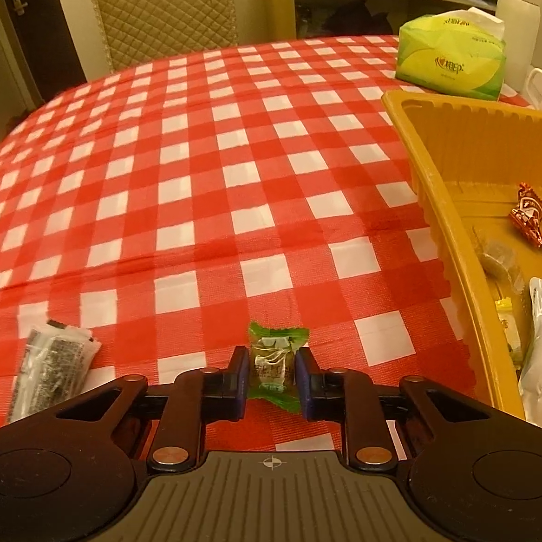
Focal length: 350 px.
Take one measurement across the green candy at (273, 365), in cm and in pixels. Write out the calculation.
Physical size ~ 3.0 cm
Edges: (269, 401), (279, 328)
Size in pixels = sqrt((279 - 269)**2 + (401 - 328)**2) = 74 px
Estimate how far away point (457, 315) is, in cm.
18.1
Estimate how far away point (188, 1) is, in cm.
79.8
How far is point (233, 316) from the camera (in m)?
0.195
